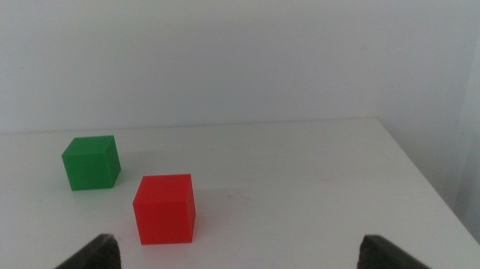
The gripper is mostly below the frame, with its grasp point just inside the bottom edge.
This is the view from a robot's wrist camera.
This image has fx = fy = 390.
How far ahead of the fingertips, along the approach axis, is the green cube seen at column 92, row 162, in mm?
341 millimetres
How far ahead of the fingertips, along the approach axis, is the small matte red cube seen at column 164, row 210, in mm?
229 millimetres
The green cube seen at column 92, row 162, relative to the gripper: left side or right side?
Left
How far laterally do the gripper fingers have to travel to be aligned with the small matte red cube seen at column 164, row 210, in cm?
Left 5.9 centimetres
